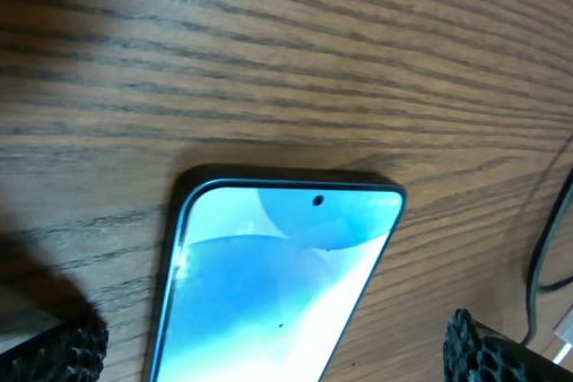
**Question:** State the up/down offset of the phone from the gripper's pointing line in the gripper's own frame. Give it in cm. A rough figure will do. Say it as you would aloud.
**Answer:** two centimetres up

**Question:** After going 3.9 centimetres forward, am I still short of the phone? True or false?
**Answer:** false

